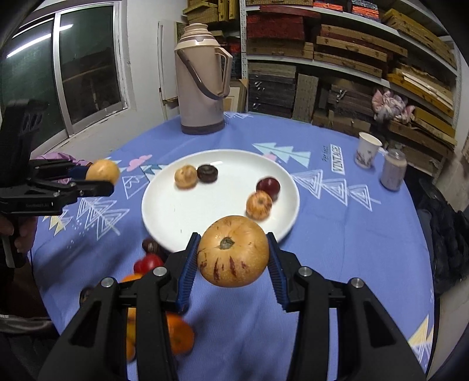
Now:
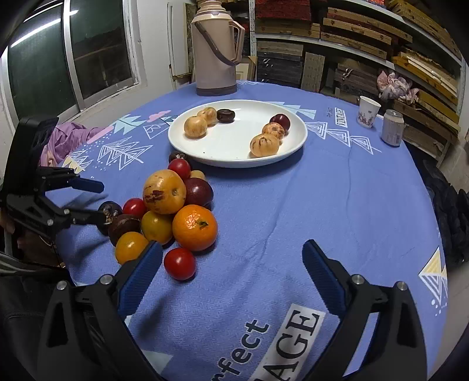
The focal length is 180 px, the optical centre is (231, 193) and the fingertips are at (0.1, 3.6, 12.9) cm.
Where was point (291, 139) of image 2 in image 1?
[281, 211]
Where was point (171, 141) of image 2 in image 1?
[144, 219]
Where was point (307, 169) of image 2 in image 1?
[296, 250]
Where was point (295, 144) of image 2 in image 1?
[285, 223]
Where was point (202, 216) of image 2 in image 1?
[177, 333]
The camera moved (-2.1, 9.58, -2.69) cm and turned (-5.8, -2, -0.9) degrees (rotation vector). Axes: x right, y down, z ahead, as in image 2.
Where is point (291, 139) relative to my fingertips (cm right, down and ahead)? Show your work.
In image 1: (281, 211)
Lens distortion: small
With the camera's turn undone = (281, 211) rotated by (5.8, 2, 0.9) degrees = (287, 194)
Parallax in y = 194 − 139 = 55 px
Pixels from centre = 194 − 193 = 1 px
Depth = (focal length × move down − pixels from centre × move ahead) ÷ parallax = (180 × 9.58 − 1 × (-2.69)) ÷ 55 = (1724.4 − (-2.69)) ÷ 55 = 1727.09 ÷ 55 = 31.4 cm
Right of the camera ≈ 11.2 cm
Down from the camera ≈ -10.0 cm
From the fingertips = (right, down, depth) − fingertips = (11.2, -10.0, 31.4) − (0.1, 3.6, 12.9) = (11.1, -13.6, 18.5) cm
Between the fingers? no
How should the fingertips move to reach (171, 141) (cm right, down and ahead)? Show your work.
In image 1: (144, 219)
Lens distortion: too large to triangulate
Depth by eye ≈ 27.2 cm
Right of the camera ≈ -9.7 cm
Down from the camera ≈ -8.4 cm
From the fingertips = (right, down, depth) − fingertips = (-9.7, -8.4, 27.2) − (0.1, 3.6, 12.9) = (-9.8, -12.0, 14.3) cm
Between the fingers? no
